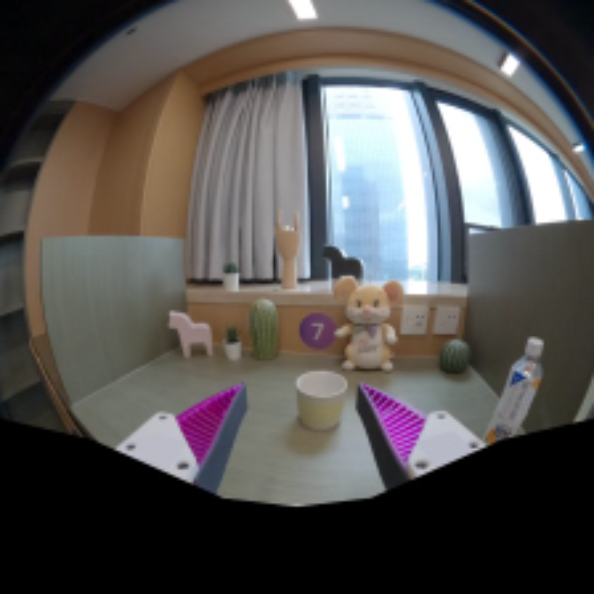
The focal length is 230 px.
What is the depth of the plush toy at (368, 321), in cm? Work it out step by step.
Physical span ≈ 21.5 cm
Endpoints: (368, 287), (368, 367)
Span in pixels = 367 - 287 = 80 px
Depth = focal length × physical span / span in pixels = 230 × 21.5 / 80 = 61.8 cm
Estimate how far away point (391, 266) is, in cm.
125.7
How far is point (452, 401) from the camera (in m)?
0.397
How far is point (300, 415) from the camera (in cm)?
38.7
